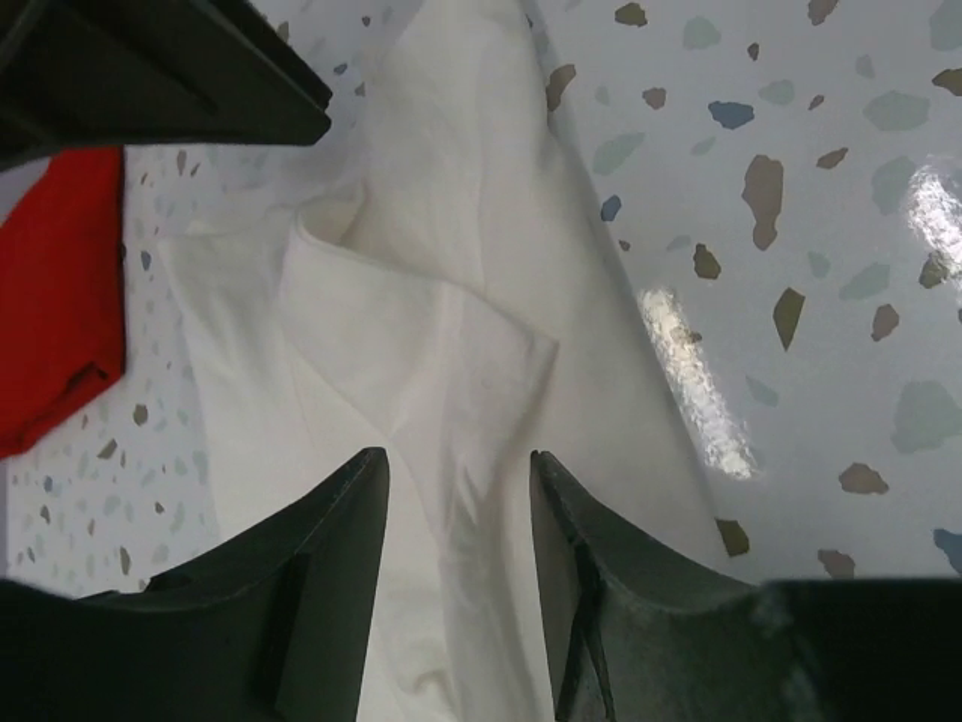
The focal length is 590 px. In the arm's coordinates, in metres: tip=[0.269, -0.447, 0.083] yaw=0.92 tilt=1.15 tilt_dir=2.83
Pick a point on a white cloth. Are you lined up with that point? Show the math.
White cloth: pixel (328, 349)
Where the gripper would land if it went straight down: (583, 468)
Error right in the image ≈ -0.102 m
Error up in the image ≈ 0.049 m
Image right, in the arm's axes = (cos(yaw), sin(yaw)) = (cos(0.92), sin(0.92)) = (0.606, 0.796)
Image up, in the arm's axes = (-sin(yaw), cos(yaw)) = (-0.796, 0.606)
Move = error right × image right + error up × image up = -0.102 × (0.606, 0.796) + 0.049 × (-0.796, 0.606) = (-0.101, -0.051) m
New position = tip + move = (0.269, -0.447) + (-0.101, -0.051) = (0.168, -0.498) m
Distance to move = √((-0.101)² + (-0.051)²) = 0.113 m
Lined up (within 0.02 m)? 0.113 ≥ 0.02, so no
